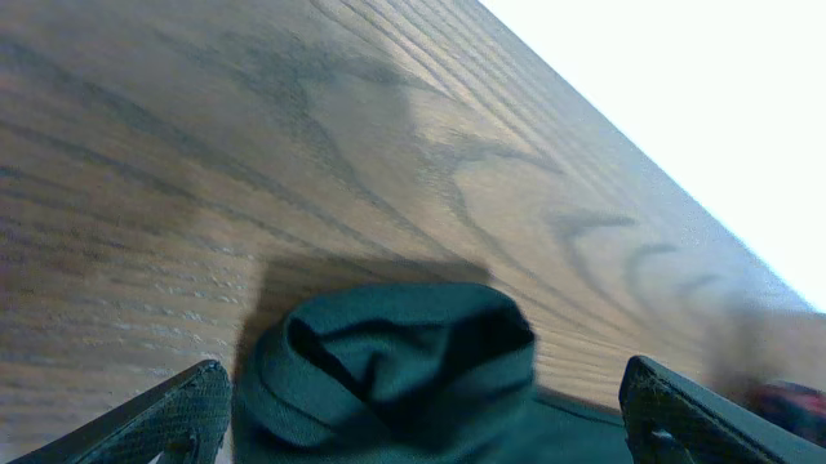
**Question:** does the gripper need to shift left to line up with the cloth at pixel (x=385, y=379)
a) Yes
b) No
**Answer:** a)

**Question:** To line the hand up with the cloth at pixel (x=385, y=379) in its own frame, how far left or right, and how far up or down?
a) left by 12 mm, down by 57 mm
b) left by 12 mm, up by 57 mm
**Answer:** a)

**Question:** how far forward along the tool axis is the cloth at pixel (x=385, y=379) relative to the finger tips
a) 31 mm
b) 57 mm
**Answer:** b)

